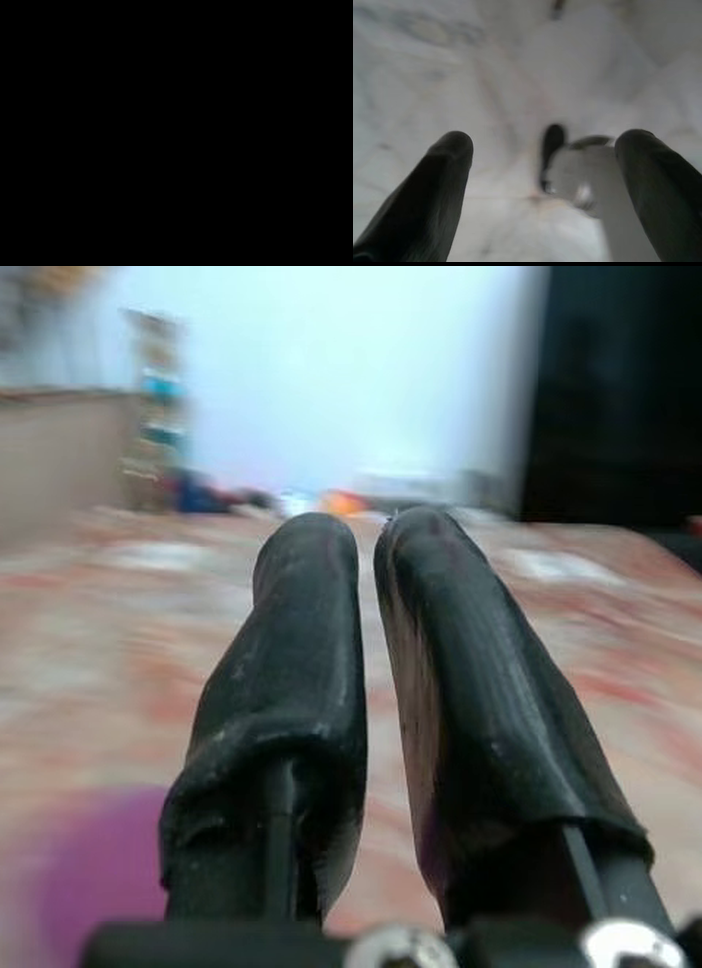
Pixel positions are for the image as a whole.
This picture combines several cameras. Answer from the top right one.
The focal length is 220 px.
the point at 446,32 observed depth - 58 cm
sensor-to-point at 572,125 distance - 59 cm
the point at 479,172 distance from the point at 490,134 - 10 cm
the point at 640,152 depth from viewpoint - 8 cm
the point at 572,125 distance from the point at 527,236 - 32 cm
the point at 527,236 camera depth - 60 cm
camera depth of the point at 479,172 - 59 cm
depth at the point at 490,134 - 58 cm
